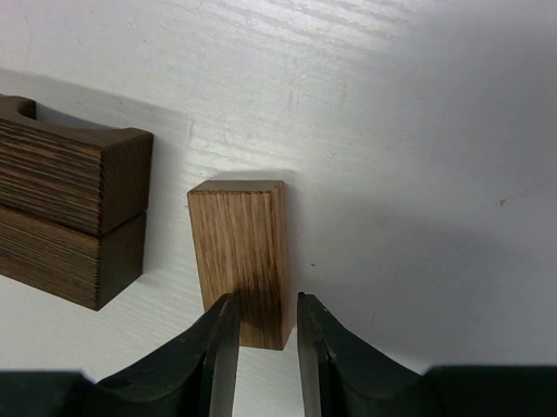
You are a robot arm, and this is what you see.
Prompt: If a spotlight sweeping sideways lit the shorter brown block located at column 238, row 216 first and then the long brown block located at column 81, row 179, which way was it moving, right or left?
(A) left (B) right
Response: (A)

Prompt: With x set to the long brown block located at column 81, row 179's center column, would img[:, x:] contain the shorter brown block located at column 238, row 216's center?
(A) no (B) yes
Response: (B)

